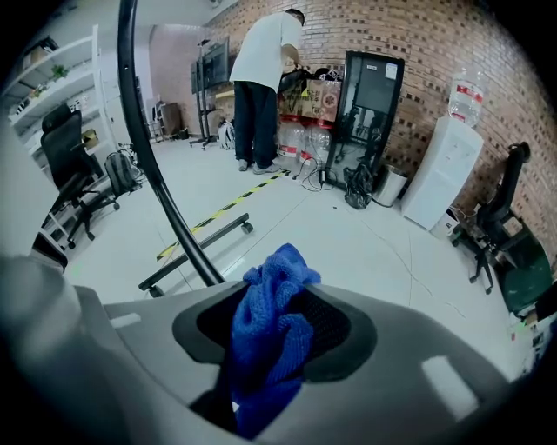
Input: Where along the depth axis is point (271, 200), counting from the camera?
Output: 846mm
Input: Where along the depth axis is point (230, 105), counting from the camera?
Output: 1600mm
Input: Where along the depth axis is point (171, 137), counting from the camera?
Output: 2700mm
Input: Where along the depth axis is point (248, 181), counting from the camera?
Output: 1025mm
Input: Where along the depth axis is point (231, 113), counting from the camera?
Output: 1679mm
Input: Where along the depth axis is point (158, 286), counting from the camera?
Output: 405mm
